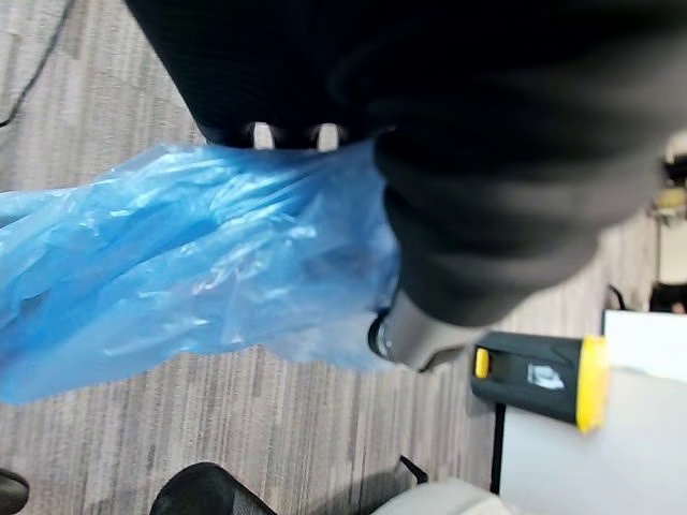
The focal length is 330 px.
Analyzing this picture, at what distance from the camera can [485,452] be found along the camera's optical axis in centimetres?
150.0

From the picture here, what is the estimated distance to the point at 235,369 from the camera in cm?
68.7

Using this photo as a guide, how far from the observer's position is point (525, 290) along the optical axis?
0.07 metres

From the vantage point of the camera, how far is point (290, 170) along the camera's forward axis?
8.8 centimetres

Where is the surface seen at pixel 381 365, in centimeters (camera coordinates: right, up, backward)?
(1.2, -3.4, -12.9)

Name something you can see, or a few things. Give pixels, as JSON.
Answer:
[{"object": "bag", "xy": [181, 275]}]

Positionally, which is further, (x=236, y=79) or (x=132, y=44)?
(x=132, y=44)

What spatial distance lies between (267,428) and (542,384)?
1.11m

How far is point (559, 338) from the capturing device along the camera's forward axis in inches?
51.45

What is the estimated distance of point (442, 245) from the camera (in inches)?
2.54

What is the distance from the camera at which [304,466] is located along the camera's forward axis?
2.701 feet

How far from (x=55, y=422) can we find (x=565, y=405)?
1.49 m

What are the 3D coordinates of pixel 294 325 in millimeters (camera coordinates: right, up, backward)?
(-16, -14, -96)

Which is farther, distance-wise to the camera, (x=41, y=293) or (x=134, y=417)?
(x=134, y=417)

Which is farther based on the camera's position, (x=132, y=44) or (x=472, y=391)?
(x=472, y=391)

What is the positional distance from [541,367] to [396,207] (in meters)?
1.52

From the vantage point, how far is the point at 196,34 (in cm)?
6.4

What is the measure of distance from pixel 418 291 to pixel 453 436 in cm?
140.7
